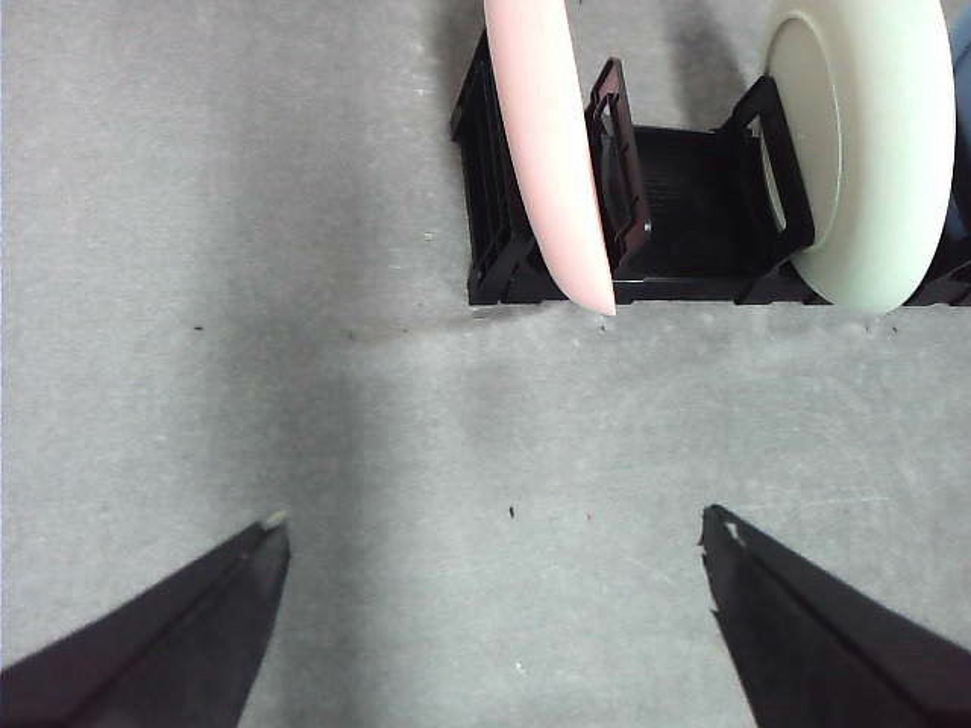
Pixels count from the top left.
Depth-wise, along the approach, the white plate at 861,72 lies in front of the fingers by 21 centimeters.
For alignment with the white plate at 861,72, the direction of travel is right.
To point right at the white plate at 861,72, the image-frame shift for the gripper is up.
